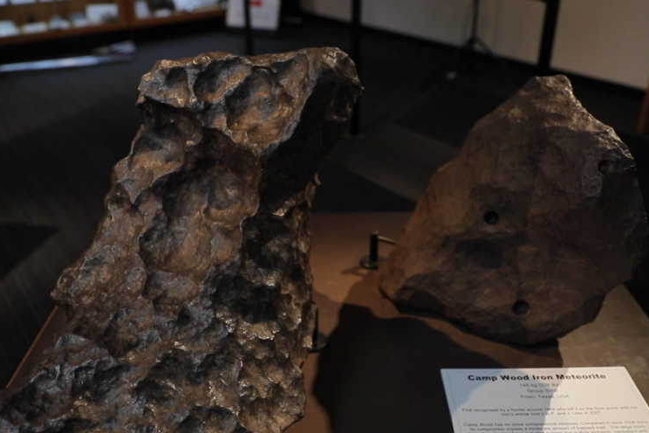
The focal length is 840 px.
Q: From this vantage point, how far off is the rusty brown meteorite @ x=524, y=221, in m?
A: about 0.878 meters
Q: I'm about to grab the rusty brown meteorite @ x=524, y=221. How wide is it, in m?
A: about 0.261 meters
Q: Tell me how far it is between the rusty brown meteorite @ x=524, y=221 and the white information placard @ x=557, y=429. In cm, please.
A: about 21.3 centimeters
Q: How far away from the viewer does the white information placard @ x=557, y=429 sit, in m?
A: about 0.817 meters
